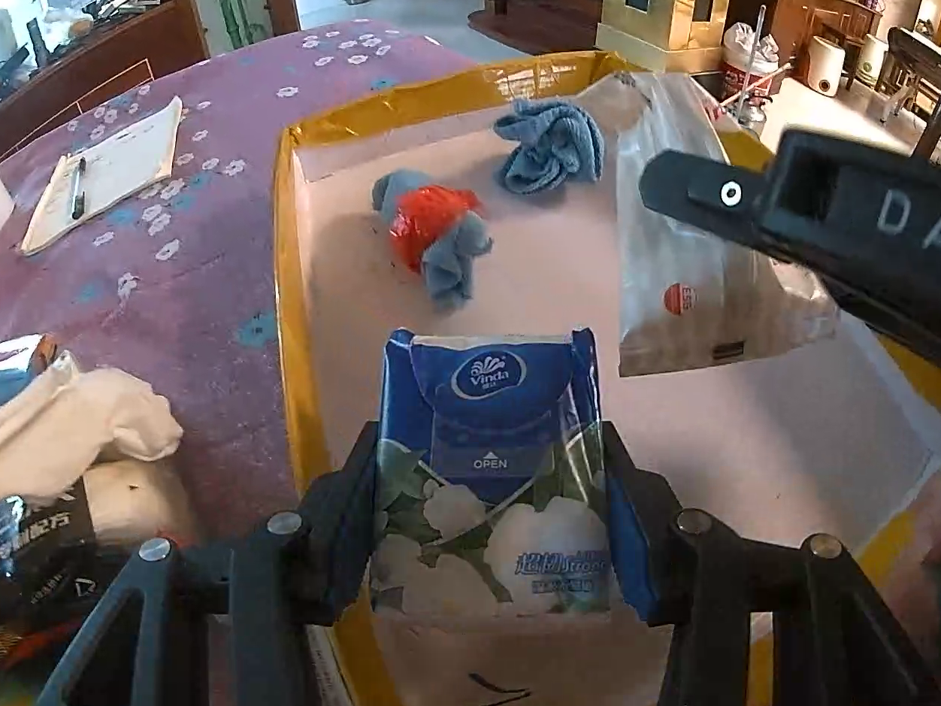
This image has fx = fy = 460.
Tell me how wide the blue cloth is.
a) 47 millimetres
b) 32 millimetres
a
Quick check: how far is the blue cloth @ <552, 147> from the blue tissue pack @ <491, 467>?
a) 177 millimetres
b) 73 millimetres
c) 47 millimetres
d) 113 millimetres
a
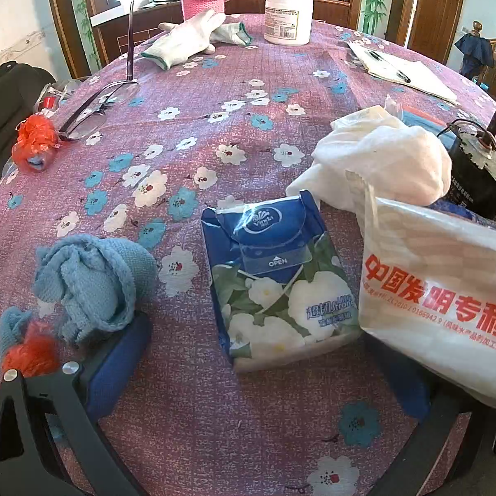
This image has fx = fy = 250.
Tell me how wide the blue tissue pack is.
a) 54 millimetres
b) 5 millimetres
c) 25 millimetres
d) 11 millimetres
a
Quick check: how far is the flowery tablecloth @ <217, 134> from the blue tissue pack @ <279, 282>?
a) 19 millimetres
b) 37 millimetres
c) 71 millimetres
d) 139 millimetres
d
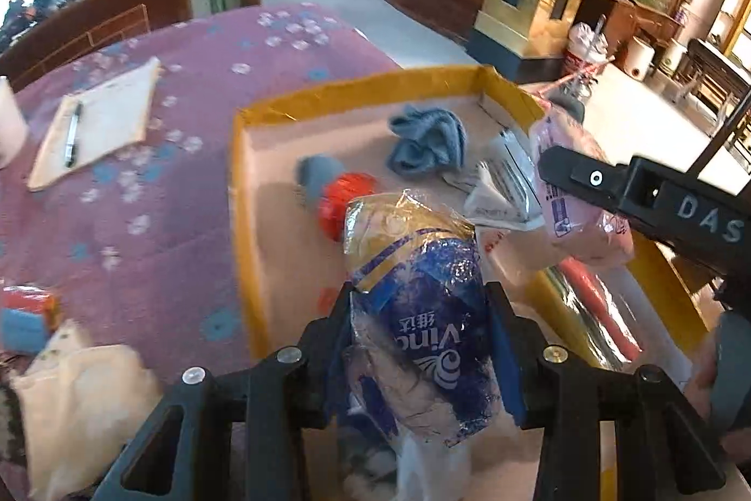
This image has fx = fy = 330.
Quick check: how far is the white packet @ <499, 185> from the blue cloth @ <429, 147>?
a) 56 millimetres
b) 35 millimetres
a
